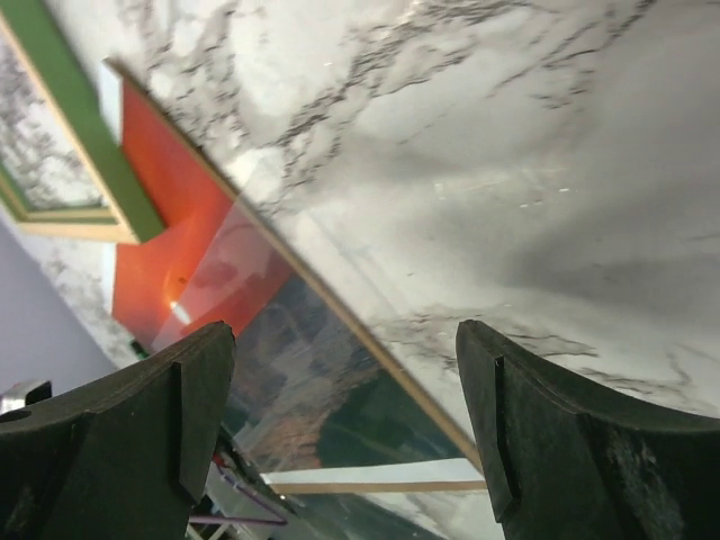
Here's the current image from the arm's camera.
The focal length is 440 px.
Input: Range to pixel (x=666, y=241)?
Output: 11.8 cm or so.
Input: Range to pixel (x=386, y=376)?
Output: 23.7 cm or so.
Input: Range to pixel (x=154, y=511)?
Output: 9.0 cm or so.
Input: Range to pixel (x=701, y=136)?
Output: 10.1 cm or so.
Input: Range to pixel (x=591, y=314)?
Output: 14.5 cm or so.
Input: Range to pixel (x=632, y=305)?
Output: 13.5 cm or so.
